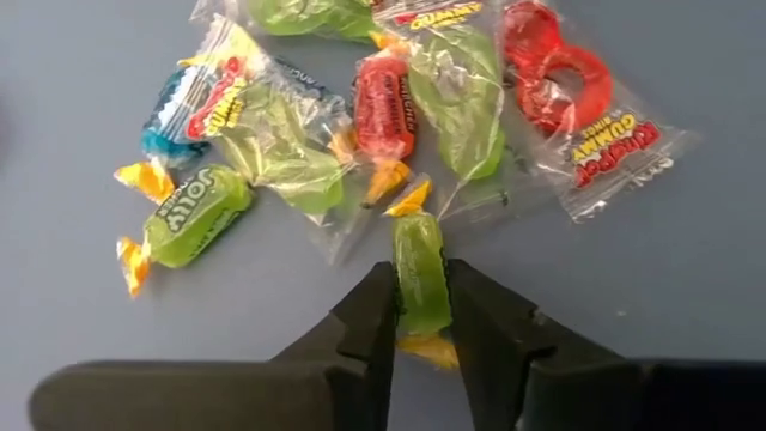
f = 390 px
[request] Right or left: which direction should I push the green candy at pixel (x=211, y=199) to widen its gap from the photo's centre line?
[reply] Left
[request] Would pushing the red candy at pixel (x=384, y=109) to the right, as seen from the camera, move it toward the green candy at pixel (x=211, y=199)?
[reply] No
